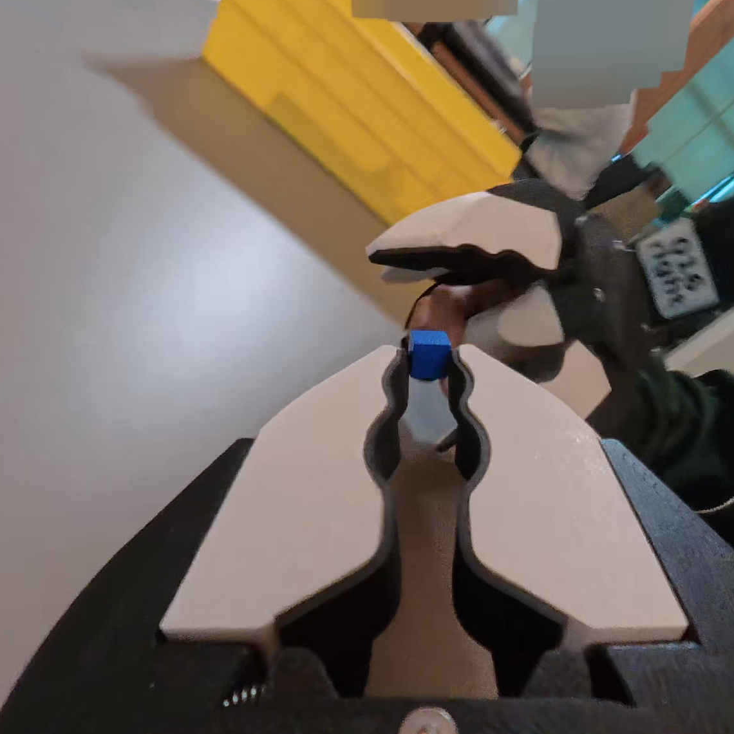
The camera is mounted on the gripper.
Question: Is the surface at (107, 577) at a shallower depth than the small blue cube near (429, 362)?
(A) No
(B) Yes
Answer: B

Question: Tell me the distance from the viewpoint to the surface at (590, 520).
(A) 0.6 inches
(B) 1.7 inches
(C) 1.0 inches
(D) 2.9 inches
Answer: D

Question: What distance is the surface at (224, 293) from the camera at?
(A) 10.7 inches
(B) 7.2 inches
Answer: A

Question: Please determine how far apart the small blue cube near (429, 362) and the yellow bin near (340, 91) are.
(A) 14.2 inches
(B) 6.8 inches
(C) 29.4 inches
Answer: A

Question: Which is closer to the camera if you compare the yellow bin near (340, 91) and the grey table near (19, 304)?
(A) the yellow bin
(B) the grey table
Answer: B

